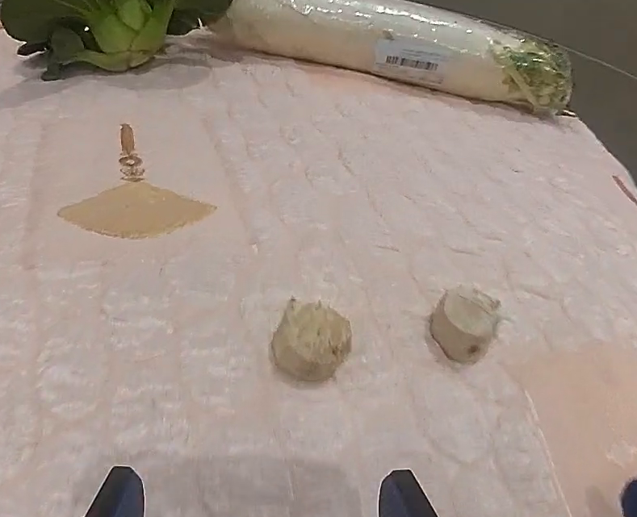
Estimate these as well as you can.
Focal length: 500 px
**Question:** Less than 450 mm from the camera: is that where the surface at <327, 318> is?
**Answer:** Yes.

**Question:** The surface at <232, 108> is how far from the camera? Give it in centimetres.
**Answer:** 31.7 cm.

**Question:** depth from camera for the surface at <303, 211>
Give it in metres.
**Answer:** 0.252 m.

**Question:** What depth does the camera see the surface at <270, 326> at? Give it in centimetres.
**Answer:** 19.7 cm.

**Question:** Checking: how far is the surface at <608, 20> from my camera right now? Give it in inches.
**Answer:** 29.1 in.

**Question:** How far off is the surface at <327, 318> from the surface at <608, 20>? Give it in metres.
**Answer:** 0.917 m.

